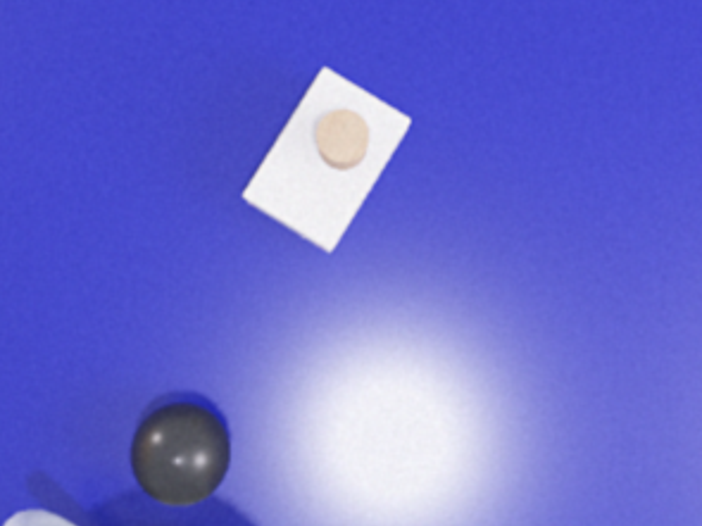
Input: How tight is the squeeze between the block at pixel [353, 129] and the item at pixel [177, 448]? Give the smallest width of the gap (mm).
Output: 79
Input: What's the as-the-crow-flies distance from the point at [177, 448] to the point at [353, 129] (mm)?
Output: 137
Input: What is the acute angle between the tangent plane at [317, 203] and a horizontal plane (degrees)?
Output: 0
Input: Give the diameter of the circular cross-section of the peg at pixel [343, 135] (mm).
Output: 20
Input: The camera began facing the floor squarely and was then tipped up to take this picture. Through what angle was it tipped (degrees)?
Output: 2
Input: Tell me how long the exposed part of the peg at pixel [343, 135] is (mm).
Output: 28
